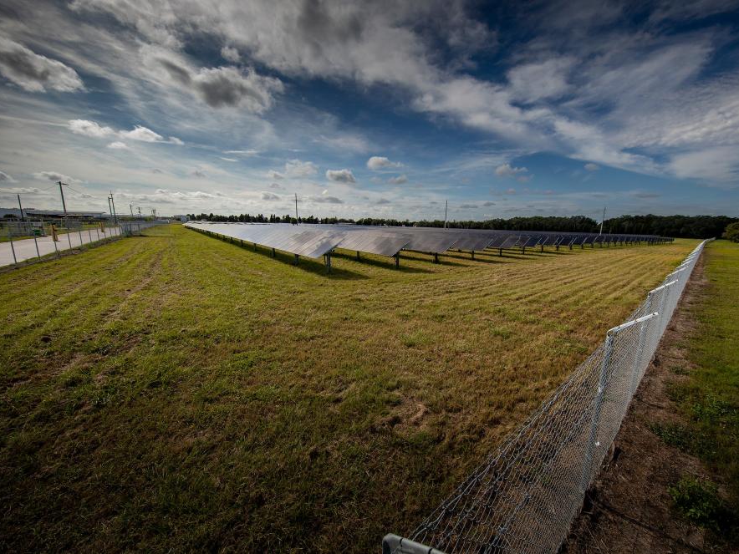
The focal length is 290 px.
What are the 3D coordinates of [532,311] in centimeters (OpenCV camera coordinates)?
(601, 127, 1032)

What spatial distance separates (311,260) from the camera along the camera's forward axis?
22.7m

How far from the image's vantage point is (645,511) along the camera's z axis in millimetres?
3240

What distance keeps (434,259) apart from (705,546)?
21.3 meters

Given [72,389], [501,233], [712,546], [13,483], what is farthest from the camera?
[501,233]

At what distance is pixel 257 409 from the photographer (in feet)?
16.6

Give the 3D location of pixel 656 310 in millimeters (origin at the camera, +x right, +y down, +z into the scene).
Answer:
(6304, 741, 6017)

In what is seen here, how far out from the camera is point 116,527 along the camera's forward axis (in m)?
3.24

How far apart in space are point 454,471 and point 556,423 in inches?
86.5

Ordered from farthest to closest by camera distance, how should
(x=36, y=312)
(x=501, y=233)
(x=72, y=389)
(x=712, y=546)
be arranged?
(x=501, y=233) → (x=36, y=312) → (x=72, y=389) → (x=712, y=546)

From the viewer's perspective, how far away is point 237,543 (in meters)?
3.06

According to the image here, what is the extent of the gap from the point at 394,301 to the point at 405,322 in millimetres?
2436

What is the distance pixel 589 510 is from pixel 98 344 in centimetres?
1039

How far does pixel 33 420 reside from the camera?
490 cm

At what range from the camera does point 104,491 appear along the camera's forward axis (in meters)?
3.67

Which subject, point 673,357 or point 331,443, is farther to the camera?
point 673,357

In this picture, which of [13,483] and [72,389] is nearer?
[13,483]

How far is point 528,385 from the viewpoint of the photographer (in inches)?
225

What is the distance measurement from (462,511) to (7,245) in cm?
4137

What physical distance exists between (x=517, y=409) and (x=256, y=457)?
4311 mm

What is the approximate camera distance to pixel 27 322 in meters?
8.78

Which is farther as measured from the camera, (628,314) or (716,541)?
(628,314)

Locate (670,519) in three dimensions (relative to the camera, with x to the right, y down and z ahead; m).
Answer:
(3.49, 2.80, 3.16)
